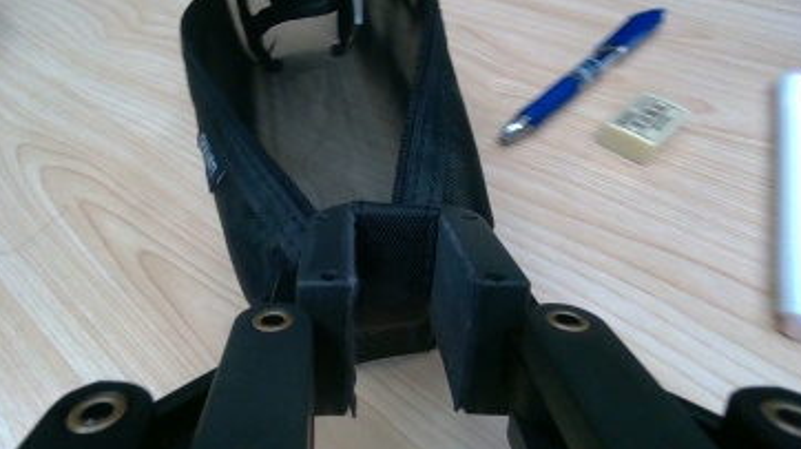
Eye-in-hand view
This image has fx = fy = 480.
**Question:** From the camera, how far is the blue pen located at x=642, y=21?
[1] 26.5 cm [2] 39.7 cm
**Answer:** [1]

**Question:** How much jaw opening does the eraser located at x=636, y=131 require?
[1] 10.7 cm [2] 2.2 cm [3] 4.9 cm
**Answer:** [2]

**Question:** How long would the eraser located at x=636, y=131 be if I held it up to a ruler?
[1] 7.8 cm [2] 11.9 cm [3] 3.3 cm [4] 5.1 cm
**Answer:** [3]

